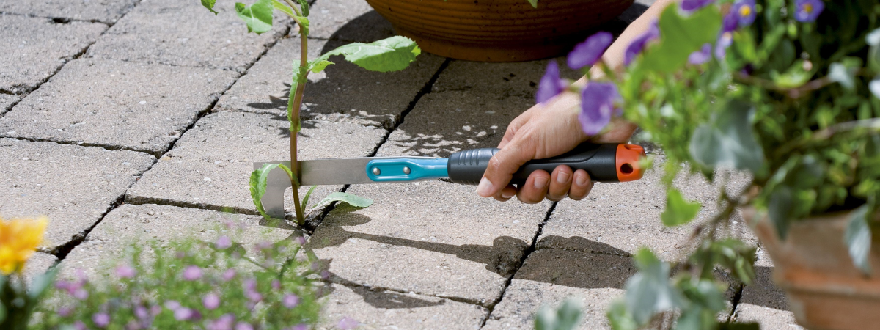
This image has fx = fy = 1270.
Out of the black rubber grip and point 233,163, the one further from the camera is point 233,163.
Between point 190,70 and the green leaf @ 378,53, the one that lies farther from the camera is point 190,70.
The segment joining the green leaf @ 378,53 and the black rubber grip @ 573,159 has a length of 18.4 cm.
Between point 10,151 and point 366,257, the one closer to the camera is point 366,257.
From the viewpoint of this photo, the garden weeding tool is 107.8 cm away.
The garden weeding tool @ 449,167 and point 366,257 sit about 11.3 cm from each other.
